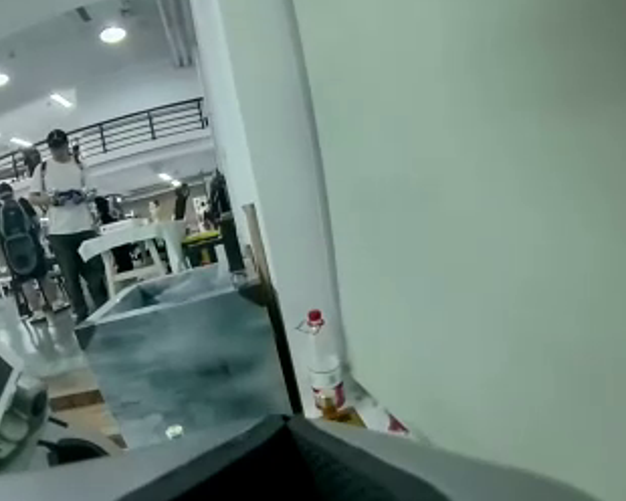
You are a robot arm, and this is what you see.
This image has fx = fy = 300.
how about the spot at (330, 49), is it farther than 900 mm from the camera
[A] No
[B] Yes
A

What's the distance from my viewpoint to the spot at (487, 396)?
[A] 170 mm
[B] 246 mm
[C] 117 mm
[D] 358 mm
D

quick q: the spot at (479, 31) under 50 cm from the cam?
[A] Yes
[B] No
A

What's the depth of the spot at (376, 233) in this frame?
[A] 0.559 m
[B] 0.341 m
A

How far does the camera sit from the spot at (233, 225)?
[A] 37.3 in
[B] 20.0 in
A

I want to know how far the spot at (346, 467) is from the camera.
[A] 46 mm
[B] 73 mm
B

